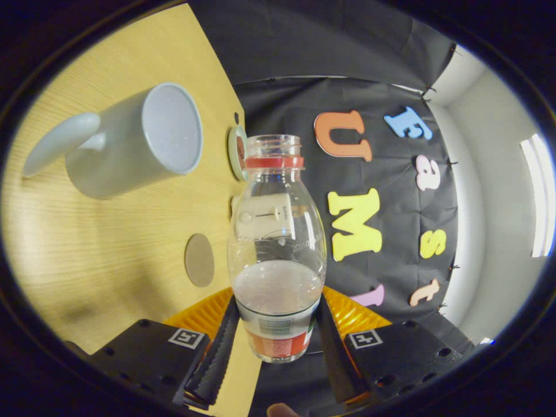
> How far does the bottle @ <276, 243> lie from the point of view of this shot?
The depth is 0.090 meters.
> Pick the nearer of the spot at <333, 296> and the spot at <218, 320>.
The spot at <218, 320> is closer to the camera.
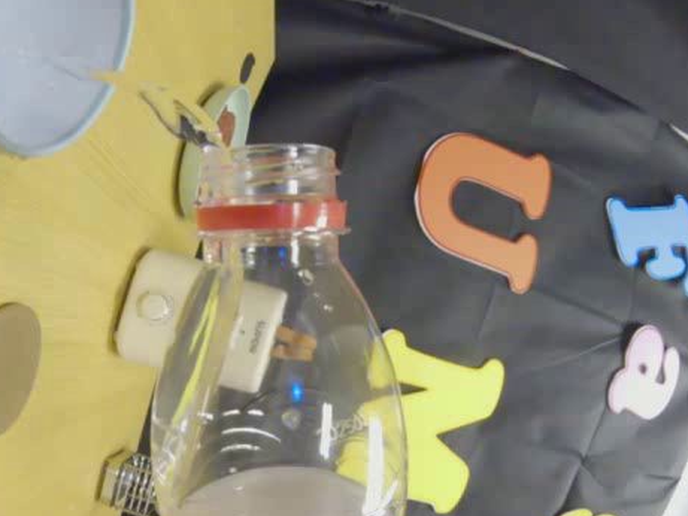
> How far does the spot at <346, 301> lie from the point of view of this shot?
The depth is 0.102 meters.
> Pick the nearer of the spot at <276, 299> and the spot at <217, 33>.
The spot at <276, 299> is closer to the camera.
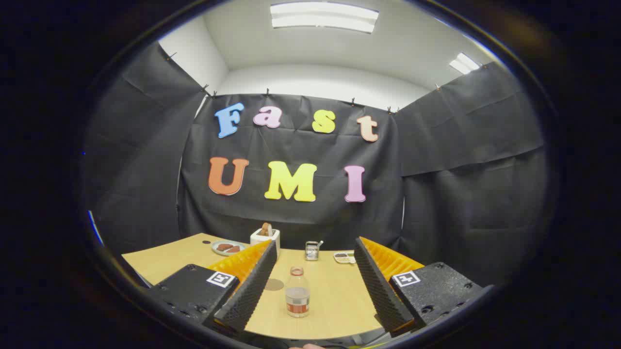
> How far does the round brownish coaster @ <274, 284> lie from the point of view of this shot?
The depth is 0.411 meters.
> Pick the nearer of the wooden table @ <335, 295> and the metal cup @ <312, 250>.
The wooden table is closer to the camera.
